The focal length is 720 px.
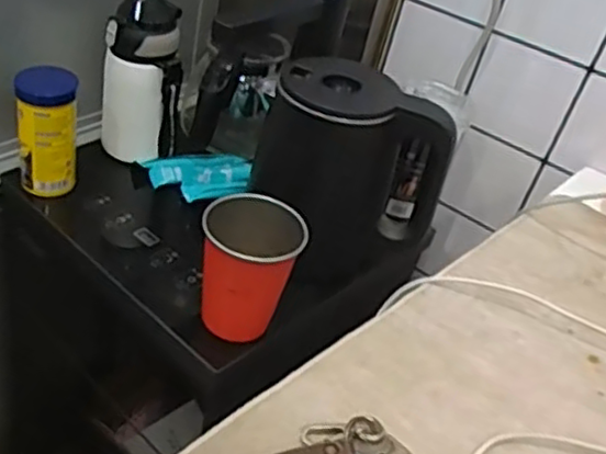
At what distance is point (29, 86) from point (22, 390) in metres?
0.581

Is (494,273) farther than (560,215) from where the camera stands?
No

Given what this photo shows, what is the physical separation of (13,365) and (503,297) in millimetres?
743

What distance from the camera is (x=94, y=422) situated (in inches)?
44.93

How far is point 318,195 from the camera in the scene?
2.103ft

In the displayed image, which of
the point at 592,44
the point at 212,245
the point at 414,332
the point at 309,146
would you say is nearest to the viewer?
the point at 414,332

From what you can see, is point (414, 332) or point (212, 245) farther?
point (212, 245)

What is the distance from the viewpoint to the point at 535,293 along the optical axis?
557 mm

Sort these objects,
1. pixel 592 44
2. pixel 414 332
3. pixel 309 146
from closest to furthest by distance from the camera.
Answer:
pixel 414 332, pixel 309 146, pixel 592 44

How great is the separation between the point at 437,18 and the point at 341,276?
30.3cm

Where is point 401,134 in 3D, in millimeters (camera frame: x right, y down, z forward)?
(78, -77, 622)

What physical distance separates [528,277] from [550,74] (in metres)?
0.254

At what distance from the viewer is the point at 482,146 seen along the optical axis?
2.648 feet

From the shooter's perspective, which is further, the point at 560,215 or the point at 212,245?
the point at 560,215

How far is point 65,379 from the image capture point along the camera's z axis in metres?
1.073

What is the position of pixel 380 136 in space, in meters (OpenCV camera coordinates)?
(0.061, -0.075, 0.621)

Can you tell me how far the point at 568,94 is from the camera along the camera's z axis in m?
0.732

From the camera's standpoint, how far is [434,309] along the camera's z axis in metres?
0.519

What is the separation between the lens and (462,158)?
0.811 m

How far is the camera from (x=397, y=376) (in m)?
0.462

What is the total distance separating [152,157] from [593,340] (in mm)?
458

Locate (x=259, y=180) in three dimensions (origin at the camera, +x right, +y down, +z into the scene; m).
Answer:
(-0.042, -0.042, 0.652)

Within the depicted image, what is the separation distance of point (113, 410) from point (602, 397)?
2.807 ft
